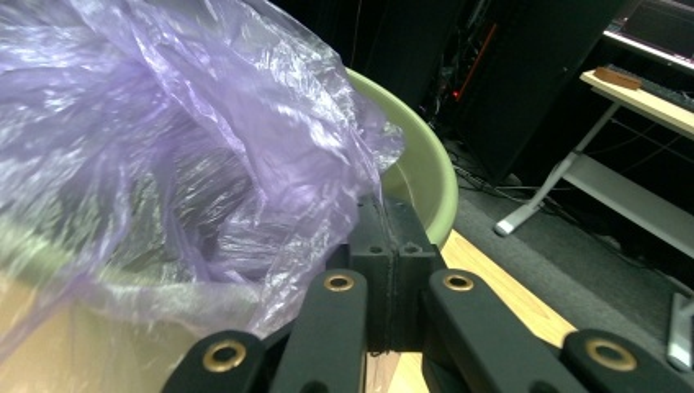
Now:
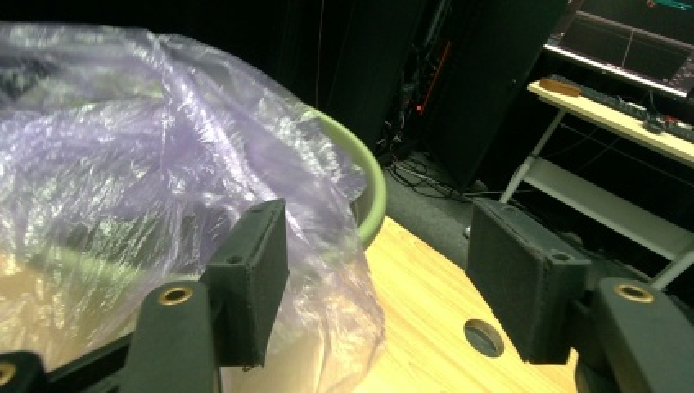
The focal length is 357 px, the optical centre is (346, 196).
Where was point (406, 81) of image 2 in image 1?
[445, 64]
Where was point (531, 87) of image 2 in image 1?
[585, 77]
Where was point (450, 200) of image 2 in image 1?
[482, 193]
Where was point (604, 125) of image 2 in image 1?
[666, 122]
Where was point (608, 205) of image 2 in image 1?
[655, 211]
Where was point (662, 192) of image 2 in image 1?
out of view
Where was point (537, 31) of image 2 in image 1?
[597, 15]
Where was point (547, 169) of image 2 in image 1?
[590, 167]
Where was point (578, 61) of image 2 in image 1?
[641, 50]
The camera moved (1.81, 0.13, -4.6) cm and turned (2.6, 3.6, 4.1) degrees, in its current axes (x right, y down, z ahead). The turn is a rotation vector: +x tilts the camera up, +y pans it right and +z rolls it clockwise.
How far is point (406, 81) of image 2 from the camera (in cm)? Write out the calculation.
Match in image 1: (445, 64)
Lens distortion: small
Without the rotation = (445, 64) rotated by (-2.6, -3.6, -4.1) degrees = (411, 78)
Shift in x = 411 - 406 = 5 px, too small to triangulate
Depth ≈ 192.8 cm
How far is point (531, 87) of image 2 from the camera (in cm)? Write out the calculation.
Match in image 1: (585, 77)
Lens distortion: small
Without the rotation = (585, 77) rotated by (-2.6, -3.6, -4.1) degrees = (543, 84)
Shift in x = 543 - 531 = 12 px
Pixels from centre = 543 - 346 = 197 px
Depth = (focal length · move right - pixels from centre · move ahead) / shift = (357 · 1.81 - 197 · (-4.6)) / 12 = (646.17 - (-906.2)) / 12 = 1552.37 / 12 = 129.4 cm
